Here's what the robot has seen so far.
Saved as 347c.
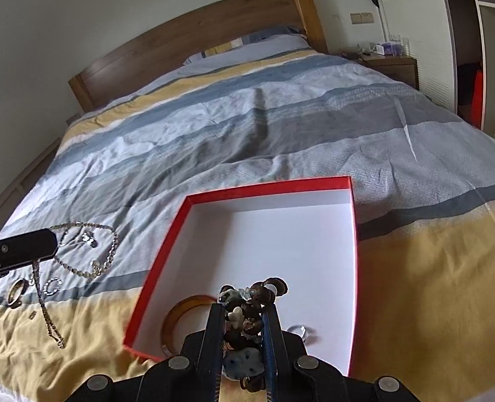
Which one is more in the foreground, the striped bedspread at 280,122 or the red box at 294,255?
red box

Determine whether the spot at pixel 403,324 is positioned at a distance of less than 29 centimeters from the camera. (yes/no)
Yes

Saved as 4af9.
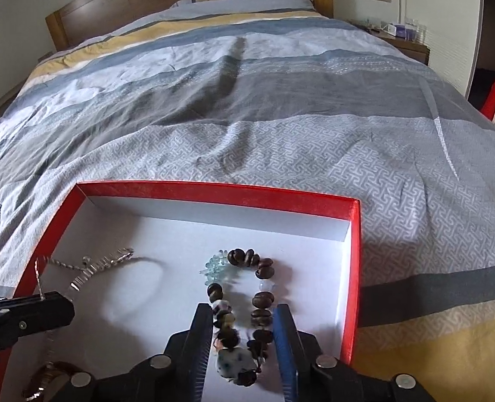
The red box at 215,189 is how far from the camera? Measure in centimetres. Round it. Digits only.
15

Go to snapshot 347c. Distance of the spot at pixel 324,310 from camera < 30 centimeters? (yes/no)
Yes

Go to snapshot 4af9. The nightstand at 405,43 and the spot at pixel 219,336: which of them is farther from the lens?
nightstand at 405,43

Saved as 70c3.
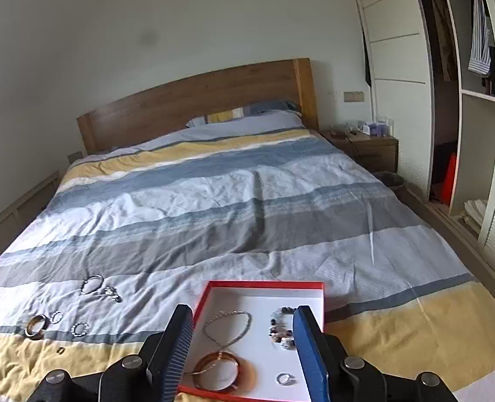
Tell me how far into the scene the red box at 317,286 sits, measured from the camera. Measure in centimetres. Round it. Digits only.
40

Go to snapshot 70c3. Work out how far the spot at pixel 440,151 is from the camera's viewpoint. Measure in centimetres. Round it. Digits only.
125

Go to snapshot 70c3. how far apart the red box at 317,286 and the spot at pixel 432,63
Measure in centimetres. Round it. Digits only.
139

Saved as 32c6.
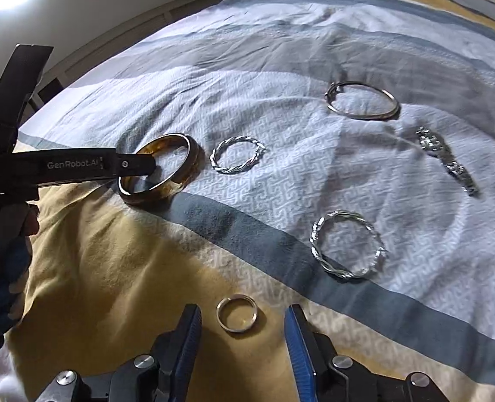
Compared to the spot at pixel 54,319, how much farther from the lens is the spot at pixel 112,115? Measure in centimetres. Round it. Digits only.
17

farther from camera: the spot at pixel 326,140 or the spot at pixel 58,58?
spot at pixel 58,58

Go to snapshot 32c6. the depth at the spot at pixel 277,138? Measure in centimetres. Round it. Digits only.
20

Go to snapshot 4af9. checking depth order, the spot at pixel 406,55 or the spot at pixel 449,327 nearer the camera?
spot at pixel 449,327

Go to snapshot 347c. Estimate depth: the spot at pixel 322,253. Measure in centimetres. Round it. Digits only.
25

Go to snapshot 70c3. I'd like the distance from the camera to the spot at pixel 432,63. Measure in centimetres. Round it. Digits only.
102

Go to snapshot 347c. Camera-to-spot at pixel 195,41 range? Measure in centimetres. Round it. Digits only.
154

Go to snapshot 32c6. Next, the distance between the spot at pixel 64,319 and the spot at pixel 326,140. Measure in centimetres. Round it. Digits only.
22

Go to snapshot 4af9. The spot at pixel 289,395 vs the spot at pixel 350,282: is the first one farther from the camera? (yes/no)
No

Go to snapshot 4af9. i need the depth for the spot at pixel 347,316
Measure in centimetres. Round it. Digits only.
10

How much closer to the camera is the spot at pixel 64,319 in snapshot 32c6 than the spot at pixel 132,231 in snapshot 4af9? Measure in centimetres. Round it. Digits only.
5

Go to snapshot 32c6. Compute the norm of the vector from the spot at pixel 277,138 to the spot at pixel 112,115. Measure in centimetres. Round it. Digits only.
24

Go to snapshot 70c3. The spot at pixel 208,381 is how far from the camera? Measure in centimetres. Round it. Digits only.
31

